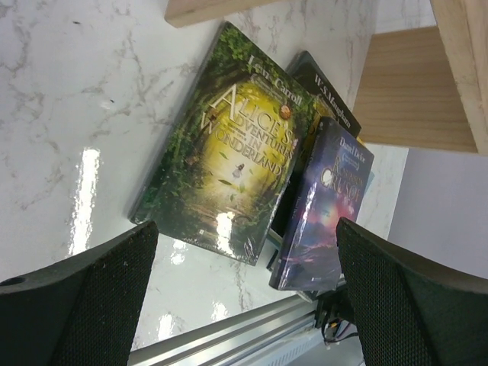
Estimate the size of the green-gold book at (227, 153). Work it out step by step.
Actual size: about 21.3 cm
Endpoints: (191, 243), (266, 56)
Size in pixels = sqrt((266 - 191)^2 + (243 - 56)^2) = 201 px
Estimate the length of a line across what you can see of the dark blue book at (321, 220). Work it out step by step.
Actual size: about 21.4 cm
Endpoints: (301, 290), (348, 134)
Size in pixels = sqrt((348 - 301)^2 + (290 - 134)^2) = 163 px
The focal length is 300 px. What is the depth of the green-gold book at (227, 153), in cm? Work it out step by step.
Depth = focal length * actual size / size in pixels = 300 * 21.3 / 201 = 31.8 cm
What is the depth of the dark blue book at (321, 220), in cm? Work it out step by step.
Depth = focal length * actual size / size in pixels = 300 * 21.4 / 163 = 39.4 cm
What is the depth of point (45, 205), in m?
0.222
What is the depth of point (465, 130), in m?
0.420
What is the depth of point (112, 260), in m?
0.099
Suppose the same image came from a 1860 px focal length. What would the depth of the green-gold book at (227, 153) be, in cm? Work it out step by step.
Depth = focal length * actual size / size in pixels = 1860 * 21.3 / 201 = 197.1 cm
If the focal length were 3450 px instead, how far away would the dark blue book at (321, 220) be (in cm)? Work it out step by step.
Depth = focal length * actual size / size in pixels = 3450 * 21.4 / 163 = 452.9 cm
